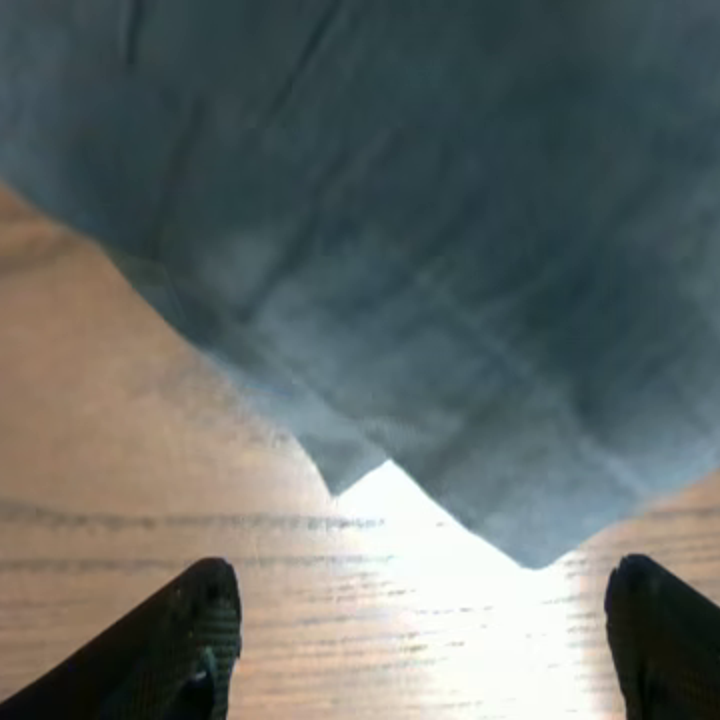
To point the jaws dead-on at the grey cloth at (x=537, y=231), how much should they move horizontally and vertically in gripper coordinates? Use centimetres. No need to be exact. right by 2 cm, then up by 4 cm
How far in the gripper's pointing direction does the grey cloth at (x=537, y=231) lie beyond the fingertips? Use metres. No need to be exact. 0.05 m
